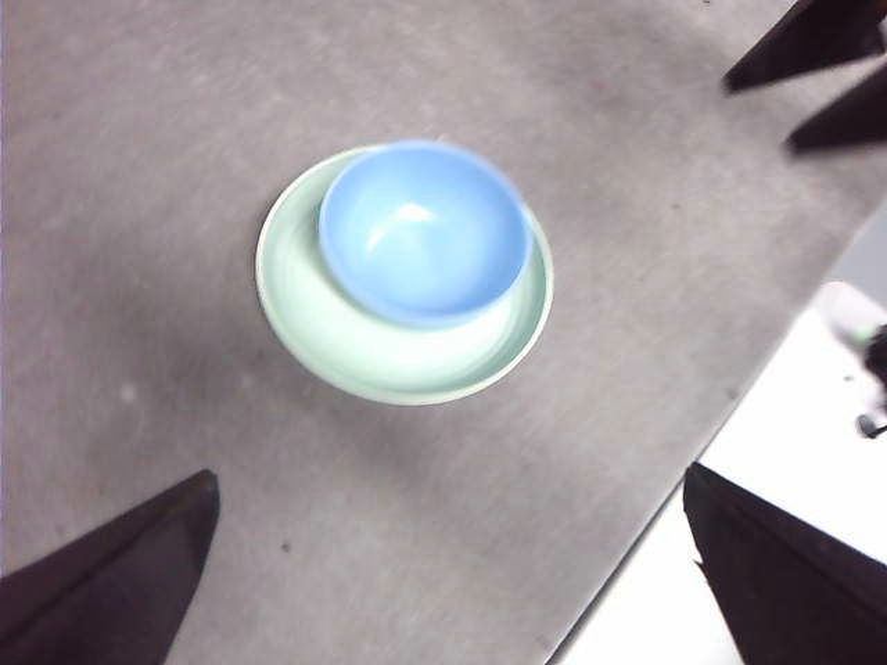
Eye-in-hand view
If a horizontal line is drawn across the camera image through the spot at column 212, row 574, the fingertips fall above it.
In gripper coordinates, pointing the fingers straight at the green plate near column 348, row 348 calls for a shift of 2.8 in to the left and 3.3 in down.
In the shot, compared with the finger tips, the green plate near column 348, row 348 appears higher.
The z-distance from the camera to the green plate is 16.3 in.
